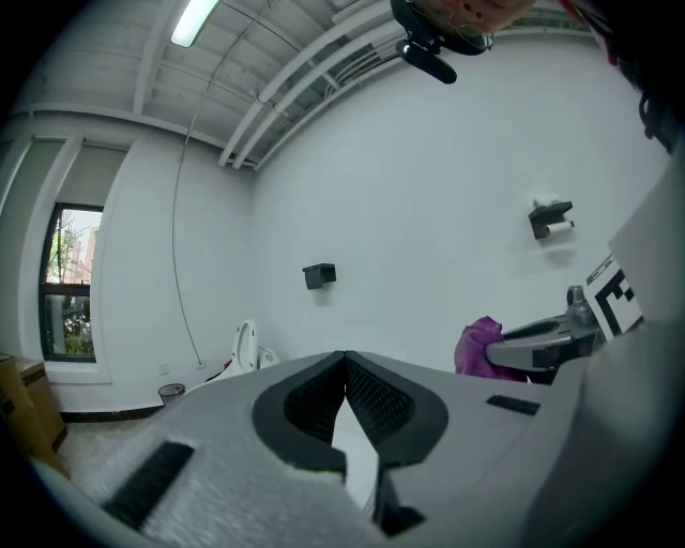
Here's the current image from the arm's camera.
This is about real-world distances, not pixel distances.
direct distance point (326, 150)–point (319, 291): 105 centimetres
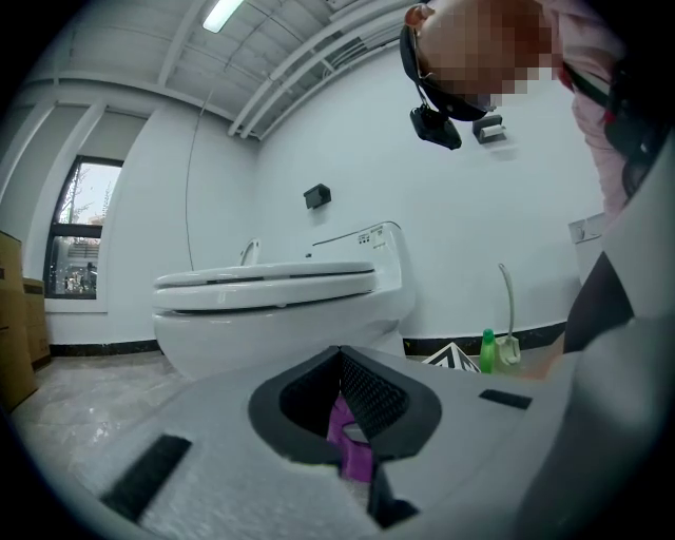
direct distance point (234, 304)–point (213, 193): 196 centimetres
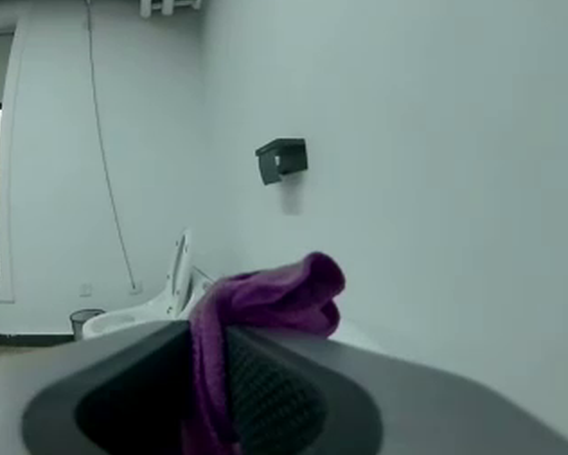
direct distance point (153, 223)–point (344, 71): 152 centimetres
